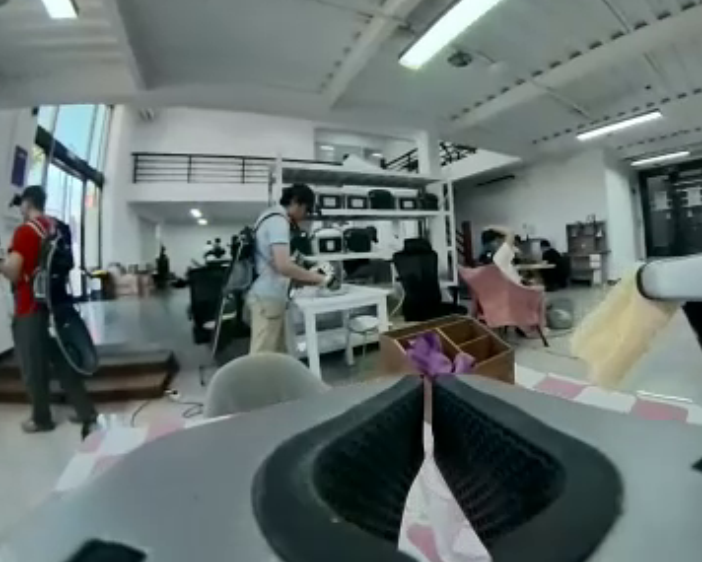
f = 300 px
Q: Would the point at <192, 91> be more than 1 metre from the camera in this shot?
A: Yes.
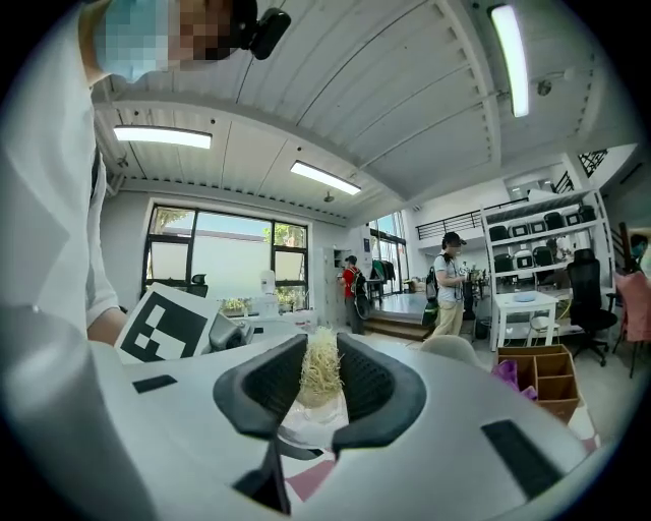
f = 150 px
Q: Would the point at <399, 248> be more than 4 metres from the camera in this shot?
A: Yes.
